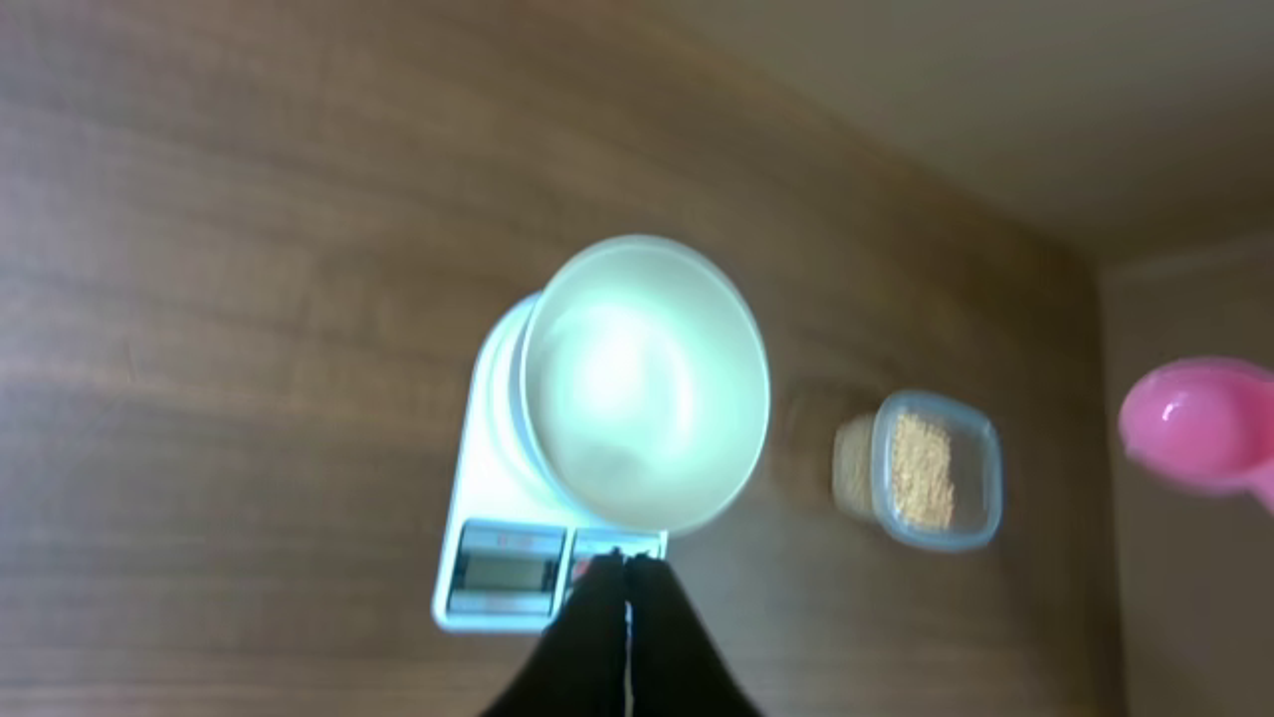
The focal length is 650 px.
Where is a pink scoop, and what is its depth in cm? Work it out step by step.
Position in the image: (1197, 415)
Endpoints: (1196, 359), (1196, 490)
Apparent span = 490 − 359 = 131 px
Physical span ≈ 7.7 cm
Depth = focal length × physical span / apparent span = 650 × 7.7 / 131 = 38.2 cm
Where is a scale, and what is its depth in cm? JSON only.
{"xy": [524, 538], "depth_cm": 39.3}
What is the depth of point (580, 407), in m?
0.407
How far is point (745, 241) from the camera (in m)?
0.558
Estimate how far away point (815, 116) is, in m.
0.633
